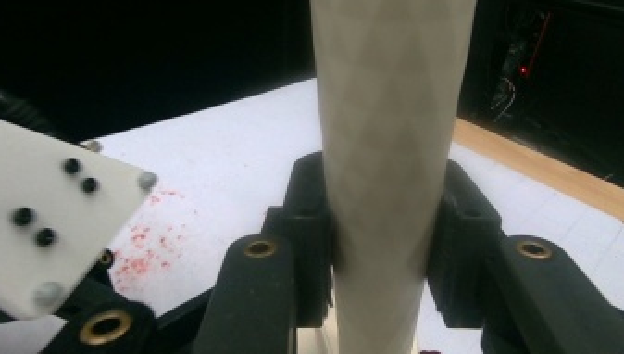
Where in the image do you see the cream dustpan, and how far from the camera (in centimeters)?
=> Not visible.
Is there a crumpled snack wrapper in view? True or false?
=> False.
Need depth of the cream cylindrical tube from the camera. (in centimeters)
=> 6.1 cm.
